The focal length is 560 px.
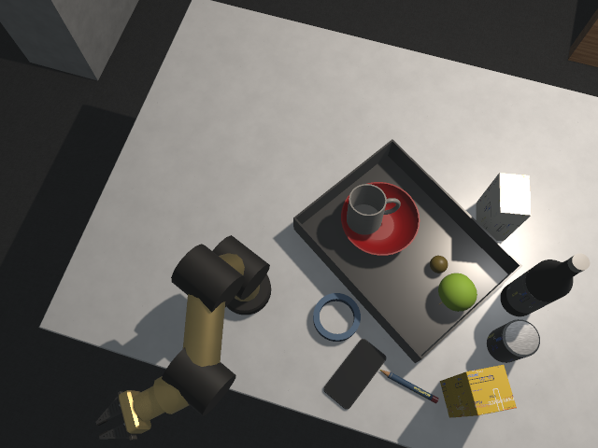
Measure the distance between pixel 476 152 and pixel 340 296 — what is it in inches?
19.66

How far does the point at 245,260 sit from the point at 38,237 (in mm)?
1350

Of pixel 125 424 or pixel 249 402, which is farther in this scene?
pixel 249 402

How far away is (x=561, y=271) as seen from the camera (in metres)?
1.007

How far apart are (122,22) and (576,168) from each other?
1.878 meters

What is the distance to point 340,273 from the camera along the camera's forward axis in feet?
3.998

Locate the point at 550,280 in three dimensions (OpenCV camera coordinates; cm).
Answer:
(46.4, 10.4, 103.7)

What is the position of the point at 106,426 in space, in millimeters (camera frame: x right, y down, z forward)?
(-632, 665, 1853)

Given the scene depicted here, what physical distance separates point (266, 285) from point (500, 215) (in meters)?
0.510

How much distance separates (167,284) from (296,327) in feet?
1.000

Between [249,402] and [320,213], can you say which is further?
[249,402]

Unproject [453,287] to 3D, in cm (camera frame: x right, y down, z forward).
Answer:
(32.2, 13.3, 117.4)

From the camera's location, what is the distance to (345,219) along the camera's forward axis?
1.274 meters

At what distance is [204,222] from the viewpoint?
1312 millimetres

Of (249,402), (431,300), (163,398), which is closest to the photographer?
(163,398)

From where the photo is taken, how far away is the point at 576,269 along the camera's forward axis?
0.963 m

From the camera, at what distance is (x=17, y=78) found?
2.316 meters

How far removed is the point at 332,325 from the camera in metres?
1.229

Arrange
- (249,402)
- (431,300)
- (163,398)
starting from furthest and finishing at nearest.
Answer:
(249,402) > (431,300) > (163,398)

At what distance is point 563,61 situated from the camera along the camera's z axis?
7.671ft

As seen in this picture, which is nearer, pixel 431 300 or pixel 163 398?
pixel 163 398

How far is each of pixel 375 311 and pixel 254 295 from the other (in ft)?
0.844

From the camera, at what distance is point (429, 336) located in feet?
3.994
